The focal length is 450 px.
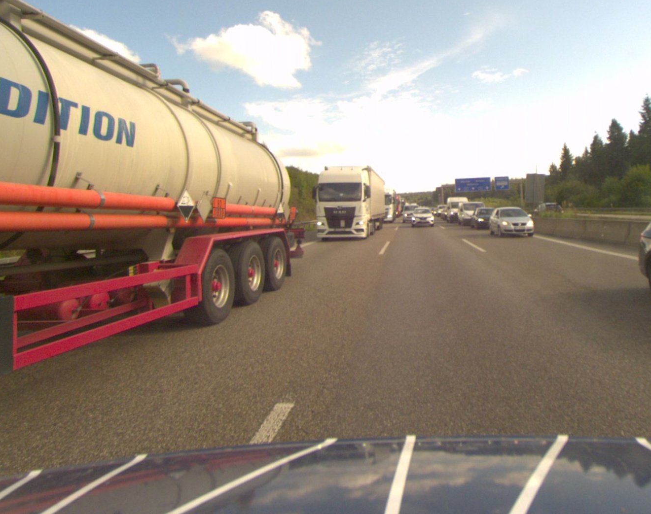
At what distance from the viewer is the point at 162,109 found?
22.5ft

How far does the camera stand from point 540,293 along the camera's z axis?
25.8 feet

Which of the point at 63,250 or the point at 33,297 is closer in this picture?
the point at 63,250

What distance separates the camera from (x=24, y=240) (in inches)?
154

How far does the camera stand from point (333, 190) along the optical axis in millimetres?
24333

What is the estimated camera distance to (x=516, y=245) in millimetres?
16830

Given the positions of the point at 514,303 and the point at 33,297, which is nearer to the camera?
the point at 33,297

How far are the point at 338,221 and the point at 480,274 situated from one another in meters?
12.7

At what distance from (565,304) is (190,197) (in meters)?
5.97

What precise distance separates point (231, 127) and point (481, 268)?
23.0 ft

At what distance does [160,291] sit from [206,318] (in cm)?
115

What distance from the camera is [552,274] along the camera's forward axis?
9806mm

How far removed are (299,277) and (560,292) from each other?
625 centimetres

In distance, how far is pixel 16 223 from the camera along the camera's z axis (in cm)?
370

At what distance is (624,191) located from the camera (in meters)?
54.0

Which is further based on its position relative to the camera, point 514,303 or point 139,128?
point 514,303

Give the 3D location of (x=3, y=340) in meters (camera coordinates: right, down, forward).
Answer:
(-2.09, 0.53, 3.59)

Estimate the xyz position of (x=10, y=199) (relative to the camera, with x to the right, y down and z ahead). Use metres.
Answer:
(-2.33, -0.47, 3.95)

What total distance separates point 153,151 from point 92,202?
104 cm

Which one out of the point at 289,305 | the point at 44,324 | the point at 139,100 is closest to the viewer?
the point at 44,324

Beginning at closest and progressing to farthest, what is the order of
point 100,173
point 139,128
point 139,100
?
point 100,173 → point 139,128 → point 139,100

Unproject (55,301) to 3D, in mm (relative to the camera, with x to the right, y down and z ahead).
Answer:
(-3115, 490, 6233)

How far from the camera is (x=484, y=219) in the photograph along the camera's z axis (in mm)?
28035
